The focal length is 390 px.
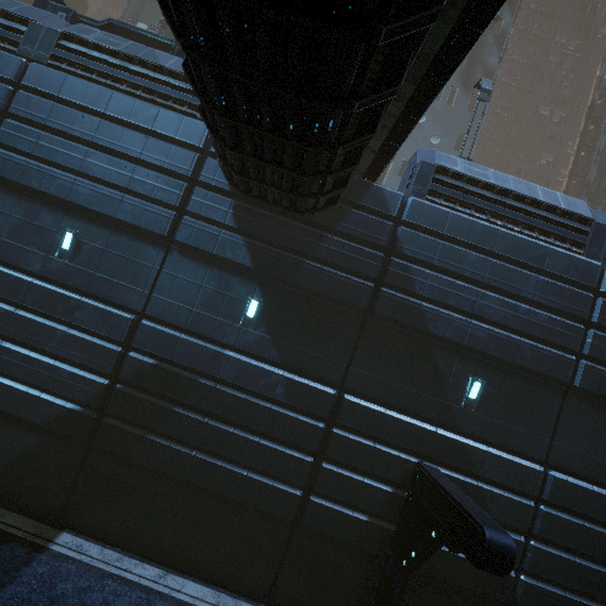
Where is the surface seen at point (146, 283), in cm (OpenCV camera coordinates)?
(-452, -58, 1101)

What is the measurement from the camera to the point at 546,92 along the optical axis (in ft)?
177

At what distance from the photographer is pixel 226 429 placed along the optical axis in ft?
35.4

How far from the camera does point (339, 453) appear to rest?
1100 cm

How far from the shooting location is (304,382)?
36.2 ft

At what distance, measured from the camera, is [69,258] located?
10.9 meters

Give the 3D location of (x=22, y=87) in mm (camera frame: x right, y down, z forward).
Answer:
(-8399, -6458, 10864)

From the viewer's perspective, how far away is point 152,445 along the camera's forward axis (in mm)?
10644

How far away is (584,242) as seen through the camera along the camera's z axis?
481 inches

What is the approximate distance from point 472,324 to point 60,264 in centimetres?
1187

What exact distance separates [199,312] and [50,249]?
15.4 feet

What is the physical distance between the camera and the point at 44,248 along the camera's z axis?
10834 mm

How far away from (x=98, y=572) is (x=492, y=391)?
11214 millimetres

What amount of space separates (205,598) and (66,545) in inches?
149

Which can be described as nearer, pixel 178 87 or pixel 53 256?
pixel 53 256

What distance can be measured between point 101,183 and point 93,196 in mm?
529

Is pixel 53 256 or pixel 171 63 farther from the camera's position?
pixel 171 63

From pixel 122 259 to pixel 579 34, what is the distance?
71.1m

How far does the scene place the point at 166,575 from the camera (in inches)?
412

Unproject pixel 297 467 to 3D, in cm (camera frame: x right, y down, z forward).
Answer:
(-19, 441, 1090)
